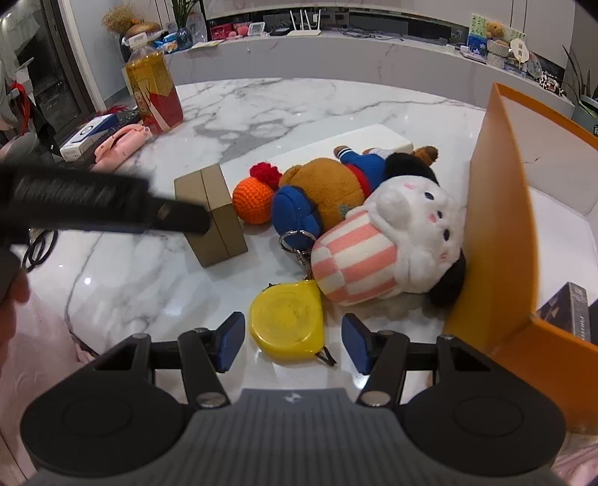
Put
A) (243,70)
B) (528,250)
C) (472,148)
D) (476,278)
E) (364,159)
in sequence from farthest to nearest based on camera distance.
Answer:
(243,70) → (472,148) → (364,159) → (476,278) → (528,250)

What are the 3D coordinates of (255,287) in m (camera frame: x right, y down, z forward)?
(-0.031, 0.026, 0.212)

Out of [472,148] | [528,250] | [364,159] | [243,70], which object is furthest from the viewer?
[243,70]

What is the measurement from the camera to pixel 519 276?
0.275ft

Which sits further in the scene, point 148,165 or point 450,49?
point 450,49

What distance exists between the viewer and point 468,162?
0.958 ft

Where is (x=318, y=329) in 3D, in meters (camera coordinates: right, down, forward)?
(0.015, 0.047, 0.169)

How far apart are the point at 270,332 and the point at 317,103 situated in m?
0.374

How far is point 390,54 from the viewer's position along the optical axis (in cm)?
118.0

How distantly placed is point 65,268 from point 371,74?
165.1 cm

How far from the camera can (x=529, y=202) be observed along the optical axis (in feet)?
0.303

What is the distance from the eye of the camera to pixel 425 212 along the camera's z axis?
0.156 metres

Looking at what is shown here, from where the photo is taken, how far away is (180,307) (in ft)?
0.675

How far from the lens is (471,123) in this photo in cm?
35.6

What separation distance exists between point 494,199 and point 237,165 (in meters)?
0.266

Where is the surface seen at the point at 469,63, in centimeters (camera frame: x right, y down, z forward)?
(94.4, -102.6, 103.3)

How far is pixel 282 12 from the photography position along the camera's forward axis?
130.9 cm

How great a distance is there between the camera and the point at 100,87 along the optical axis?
170.9 cm

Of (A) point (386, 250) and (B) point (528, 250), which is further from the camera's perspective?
(A) point (386, 250)

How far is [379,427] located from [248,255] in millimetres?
195

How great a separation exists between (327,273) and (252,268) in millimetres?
81

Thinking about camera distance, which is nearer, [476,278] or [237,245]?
[476,278]

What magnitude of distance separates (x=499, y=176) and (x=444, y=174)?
0.465ft
